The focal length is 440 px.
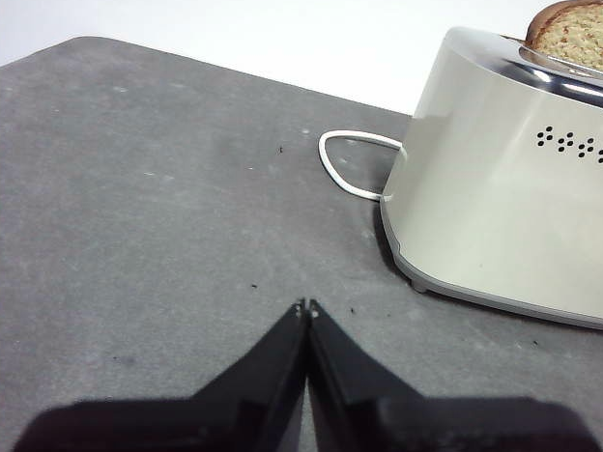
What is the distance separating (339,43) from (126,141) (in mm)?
428

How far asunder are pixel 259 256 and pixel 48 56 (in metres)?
0.485

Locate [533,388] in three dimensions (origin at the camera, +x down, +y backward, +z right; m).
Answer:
(0.110, -0.295, 0.156)

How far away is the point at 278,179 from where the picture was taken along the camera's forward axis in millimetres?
461

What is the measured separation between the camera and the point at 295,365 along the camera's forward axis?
0.326ft

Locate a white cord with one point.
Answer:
(332,173)

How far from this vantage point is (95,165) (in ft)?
1.321

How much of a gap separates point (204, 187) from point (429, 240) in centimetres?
21.1

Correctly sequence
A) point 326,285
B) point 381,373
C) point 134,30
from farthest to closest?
point 134,30
point 326,285
point 381,373

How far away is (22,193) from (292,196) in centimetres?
22.7

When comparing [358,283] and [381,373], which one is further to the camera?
[358,283]

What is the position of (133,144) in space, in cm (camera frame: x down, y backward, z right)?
(-8.4, -45.2, -17.1)

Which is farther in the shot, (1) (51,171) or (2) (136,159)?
(2) (136,159)

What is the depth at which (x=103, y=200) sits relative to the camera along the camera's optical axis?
362 millimetres

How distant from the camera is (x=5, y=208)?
1.077ft

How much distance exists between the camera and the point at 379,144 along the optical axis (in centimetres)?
61.5

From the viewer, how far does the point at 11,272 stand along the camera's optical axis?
0.279 m

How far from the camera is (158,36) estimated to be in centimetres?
73.6
